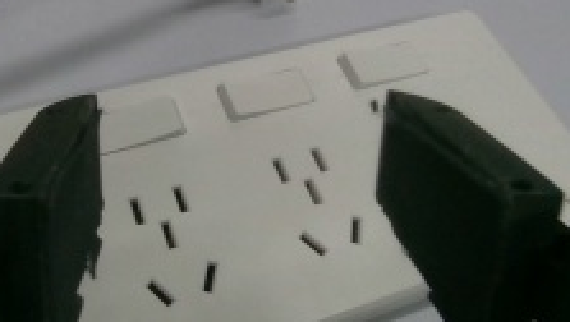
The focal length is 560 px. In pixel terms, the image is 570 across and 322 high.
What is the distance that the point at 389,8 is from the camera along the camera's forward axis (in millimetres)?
247

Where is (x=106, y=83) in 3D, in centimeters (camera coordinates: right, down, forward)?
(-6.6, -2.9, 19.8)

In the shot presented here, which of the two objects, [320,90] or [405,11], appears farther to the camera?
[405,11]

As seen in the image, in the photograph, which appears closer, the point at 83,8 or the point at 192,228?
the point at 192,228

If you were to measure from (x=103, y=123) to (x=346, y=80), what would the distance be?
0.082 metres

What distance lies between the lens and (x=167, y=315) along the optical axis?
0.467 feet

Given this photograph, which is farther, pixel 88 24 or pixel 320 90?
pixel 88 24

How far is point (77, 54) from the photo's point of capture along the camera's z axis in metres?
0.200

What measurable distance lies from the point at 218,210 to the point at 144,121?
36 millimetres

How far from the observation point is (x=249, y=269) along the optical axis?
0.503 ft

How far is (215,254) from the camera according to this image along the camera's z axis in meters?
0.153

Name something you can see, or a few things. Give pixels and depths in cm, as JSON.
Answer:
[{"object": "flat white plastic power strip", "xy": [241, 190], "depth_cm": 16.3}]

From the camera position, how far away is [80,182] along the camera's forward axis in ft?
0.262

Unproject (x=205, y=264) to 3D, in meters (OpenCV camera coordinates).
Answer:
(-0.022, 0.028, 0.151)

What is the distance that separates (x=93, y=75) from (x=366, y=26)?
0.116 metres

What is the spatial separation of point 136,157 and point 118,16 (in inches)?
3.23

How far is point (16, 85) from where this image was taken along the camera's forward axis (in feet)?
0.616

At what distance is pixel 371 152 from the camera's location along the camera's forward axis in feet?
0.589
